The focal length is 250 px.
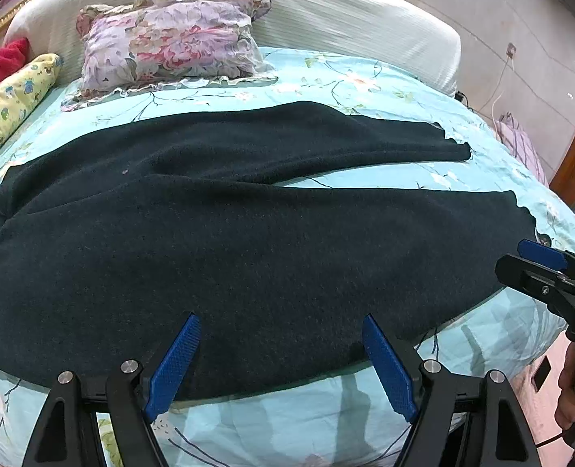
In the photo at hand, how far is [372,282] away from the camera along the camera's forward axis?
148 mm

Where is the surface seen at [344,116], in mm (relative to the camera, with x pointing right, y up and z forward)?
(74, 151, 293)

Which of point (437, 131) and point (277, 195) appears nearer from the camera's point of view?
point (277, 195)

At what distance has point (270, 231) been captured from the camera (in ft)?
0.548

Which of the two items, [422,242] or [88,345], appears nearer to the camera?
[88,345]

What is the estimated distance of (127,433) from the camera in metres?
0.039

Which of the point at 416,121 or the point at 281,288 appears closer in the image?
the point at 281,288

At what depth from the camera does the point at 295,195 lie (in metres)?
0.196

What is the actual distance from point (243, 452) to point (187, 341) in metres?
0.066

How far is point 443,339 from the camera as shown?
0.419ft

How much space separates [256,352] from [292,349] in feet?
0.062

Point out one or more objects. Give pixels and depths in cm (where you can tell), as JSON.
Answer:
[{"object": "bed", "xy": [387, 93], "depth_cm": 46.8}, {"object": "pants", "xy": [245, 251], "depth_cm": 15.4}, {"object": "yellow bolster", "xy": [6, 106]}]

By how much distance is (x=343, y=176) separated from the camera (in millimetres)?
233

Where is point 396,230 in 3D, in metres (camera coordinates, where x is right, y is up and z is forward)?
(0.083, 0.004, 0.180)

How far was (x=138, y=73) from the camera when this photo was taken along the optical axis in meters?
0.347

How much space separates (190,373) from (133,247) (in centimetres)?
8.9

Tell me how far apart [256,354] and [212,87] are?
441 mm

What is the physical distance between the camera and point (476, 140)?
1.358 ft
